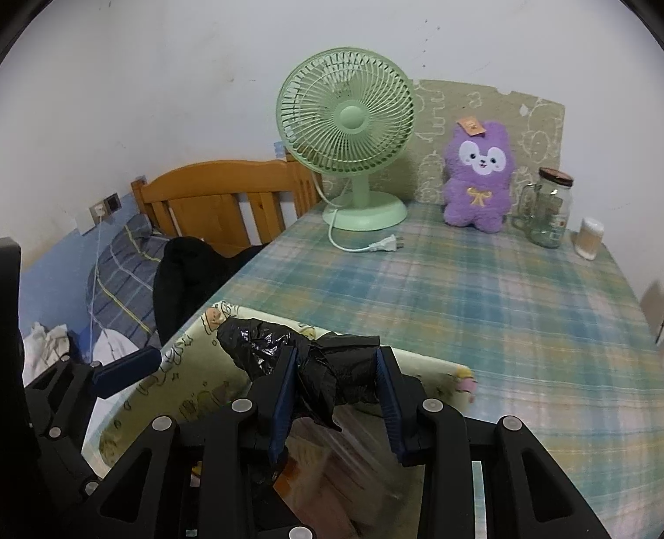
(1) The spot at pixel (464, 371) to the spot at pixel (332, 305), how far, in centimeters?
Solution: 22
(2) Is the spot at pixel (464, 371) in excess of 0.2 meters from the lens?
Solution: no
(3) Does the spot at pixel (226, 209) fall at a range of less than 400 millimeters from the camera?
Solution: no
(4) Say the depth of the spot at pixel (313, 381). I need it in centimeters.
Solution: 10
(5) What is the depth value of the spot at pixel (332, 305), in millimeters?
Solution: 332
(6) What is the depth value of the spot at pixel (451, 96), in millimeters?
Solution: 417
